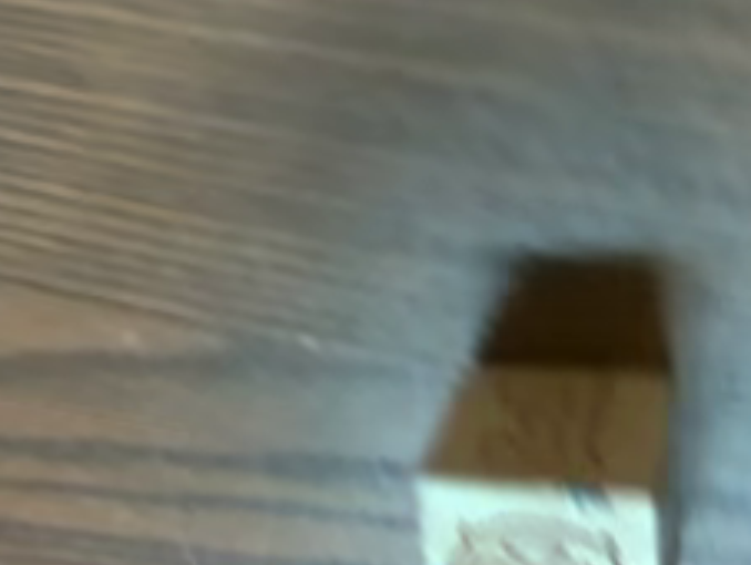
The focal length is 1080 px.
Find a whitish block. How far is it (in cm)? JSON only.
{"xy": [546, 470], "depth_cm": 13.3}
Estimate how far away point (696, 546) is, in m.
0.16
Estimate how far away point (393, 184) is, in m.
0.16
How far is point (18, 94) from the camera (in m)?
0.17
